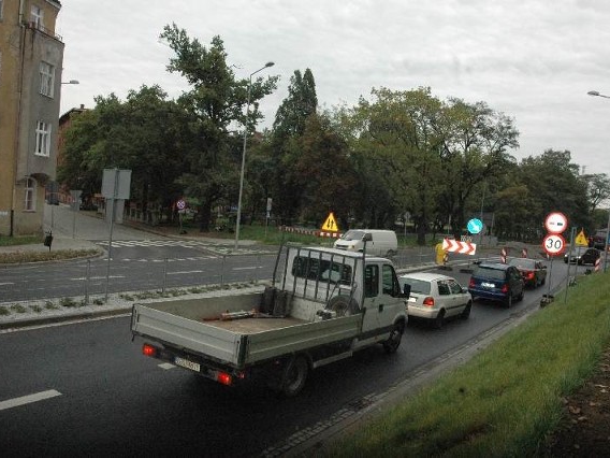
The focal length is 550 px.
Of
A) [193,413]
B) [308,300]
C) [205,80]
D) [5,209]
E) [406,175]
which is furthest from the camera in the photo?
[406,175]

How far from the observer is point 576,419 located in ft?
17.5

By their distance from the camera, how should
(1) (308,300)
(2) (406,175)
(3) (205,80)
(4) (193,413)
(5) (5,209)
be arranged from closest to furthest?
1. (4) (193,413)
2. (1) (308,300)
3. (5) (5,209)
4. (3) (205,80)
5. (2) (406,175)

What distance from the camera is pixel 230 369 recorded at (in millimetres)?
6907

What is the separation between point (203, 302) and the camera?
9049mm

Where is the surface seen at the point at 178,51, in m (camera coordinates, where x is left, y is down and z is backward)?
(10.19, -14.37, -44.61)

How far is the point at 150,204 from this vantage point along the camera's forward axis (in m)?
58.1

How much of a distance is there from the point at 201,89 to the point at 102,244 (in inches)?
647

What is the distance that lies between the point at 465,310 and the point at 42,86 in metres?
27.0

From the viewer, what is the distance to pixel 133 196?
2195 inches

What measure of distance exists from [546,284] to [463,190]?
31939mm

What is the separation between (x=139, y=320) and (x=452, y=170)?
169 ft

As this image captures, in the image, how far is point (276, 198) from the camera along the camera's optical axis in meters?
65.6

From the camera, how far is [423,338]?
44.0 feet

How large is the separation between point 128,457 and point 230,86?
42.1 meters

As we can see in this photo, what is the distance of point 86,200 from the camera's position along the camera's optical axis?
7143 centimetres

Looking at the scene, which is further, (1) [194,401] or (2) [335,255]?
(2) [335,255]

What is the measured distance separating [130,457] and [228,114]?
140 ft

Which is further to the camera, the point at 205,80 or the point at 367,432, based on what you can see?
the point at 205,80

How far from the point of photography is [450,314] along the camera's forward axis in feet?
50.7

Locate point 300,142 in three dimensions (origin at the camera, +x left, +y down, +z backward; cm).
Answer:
(50, -914, -5794)

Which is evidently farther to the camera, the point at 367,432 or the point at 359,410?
the point at 359,410

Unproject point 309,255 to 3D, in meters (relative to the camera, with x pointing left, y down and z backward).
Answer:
(-0.09, 0.49, -10.27)
